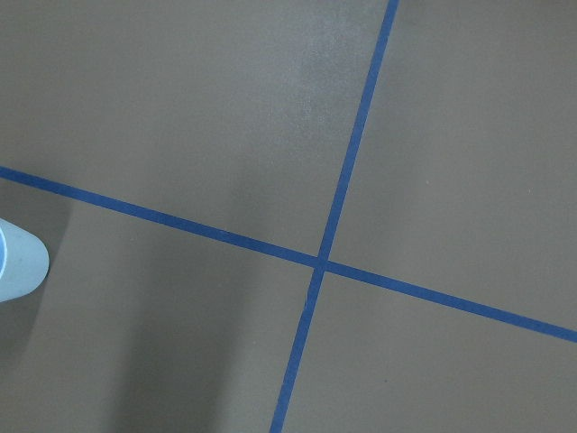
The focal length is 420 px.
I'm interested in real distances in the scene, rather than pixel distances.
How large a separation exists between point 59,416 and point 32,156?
0.759ft

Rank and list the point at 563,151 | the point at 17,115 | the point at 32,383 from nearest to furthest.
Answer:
the point at 32,383, the point at 17,115, the point at 563,151

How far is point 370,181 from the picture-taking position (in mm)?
403

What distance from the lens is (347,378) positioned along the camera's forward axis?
376 mm

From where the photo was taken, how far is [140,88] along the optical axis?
399mm

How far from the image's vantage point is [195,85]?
1.324ft

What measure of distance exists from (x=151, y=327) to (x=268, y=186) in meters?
0.165

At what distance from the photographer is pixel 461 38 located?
0.432 meters

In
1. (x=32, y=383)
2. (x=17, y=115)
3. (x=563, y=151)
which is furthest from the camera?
(x=563, y=151)

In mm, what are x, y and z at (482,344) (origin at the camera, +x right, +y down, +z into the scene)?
(182, 121, 390)

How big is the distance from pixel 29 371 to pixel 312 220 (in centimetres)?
28.1

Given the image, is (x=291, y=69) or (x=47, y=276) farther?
(x=291, y=69)

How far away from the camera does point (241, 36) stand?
1.358ft

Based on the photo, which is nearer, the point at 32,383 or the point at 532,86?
the point at 32,383

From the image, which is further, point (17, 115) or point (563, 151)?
point (563, 151)

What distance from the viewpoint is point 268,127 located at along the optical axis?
403 mm

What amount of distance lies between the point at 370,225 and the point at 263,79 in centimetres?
17.7

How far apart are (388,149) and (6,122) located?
0.361m

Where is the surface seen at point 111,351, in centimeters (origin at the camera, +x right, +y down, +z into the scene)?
(-15.6, 12.0, 36.4)

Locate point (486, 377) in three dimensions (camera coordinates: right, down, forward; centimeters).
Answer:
(18.4, 15.1, 38.6)

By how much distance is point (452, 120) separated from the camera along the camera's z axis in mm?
418

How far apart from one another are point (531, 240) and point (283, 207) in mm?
246

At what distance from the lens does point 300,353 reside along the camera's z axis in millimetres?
376
